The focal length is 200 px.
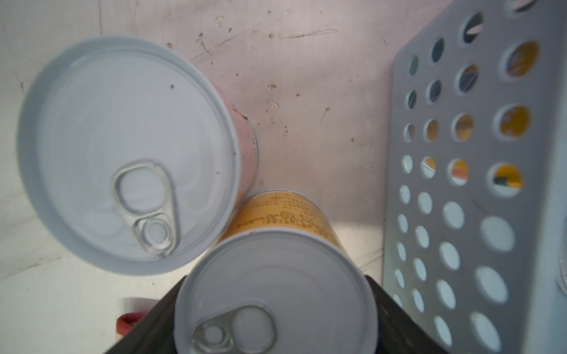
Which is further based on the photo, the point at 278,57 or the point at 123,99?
the point at 278,57

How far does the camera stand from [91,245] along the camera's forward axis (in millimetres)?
73

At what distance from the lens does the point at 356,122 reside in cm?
12.2

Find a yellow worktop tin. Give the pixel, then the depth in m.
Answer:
(276,291), 0.074 m

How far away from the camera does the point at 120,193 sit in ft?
0.229

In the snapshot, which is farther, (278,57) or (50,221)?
(278,57)

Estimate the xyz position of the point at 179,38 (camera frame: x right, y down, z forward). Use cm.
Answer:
(-5.8, -7.5, 11.8)

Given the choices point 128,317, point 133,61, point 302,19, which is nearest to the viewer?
point 133,61

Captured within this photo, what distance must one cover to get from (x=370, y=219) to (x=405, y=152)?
46 millimetres

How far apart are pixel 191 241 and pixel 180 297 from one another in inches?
0.76

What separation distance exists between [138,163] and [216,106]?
33 mm

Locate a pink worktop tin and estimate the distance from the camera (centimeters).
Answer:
(129, 153), 6.7 centimeters

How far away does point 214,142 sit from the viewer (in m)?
0.066

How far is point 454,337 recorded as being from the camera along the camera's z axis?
0.071 m

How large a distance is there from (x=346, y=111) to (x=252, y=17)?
7.5 cm

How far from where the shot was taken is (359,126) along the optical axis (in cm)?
12.2

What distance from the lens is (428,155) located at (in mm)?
85

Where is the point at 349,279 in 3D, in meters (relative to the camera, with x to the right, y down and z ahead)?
(0.025, 0.035, 0.072)

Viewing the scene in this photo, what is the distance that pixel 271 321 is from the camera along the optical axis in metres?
0.076
